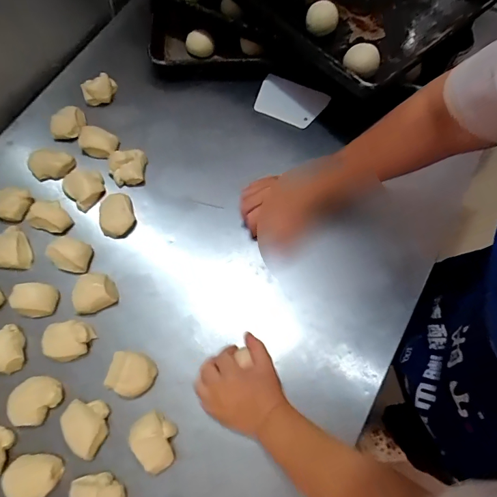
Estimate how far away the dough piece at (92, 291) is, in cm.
59.0
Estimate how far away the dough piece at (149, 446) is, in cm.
51.0
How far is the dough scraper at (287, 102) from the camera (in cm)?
72.7
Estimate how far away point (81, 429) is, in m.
0.50
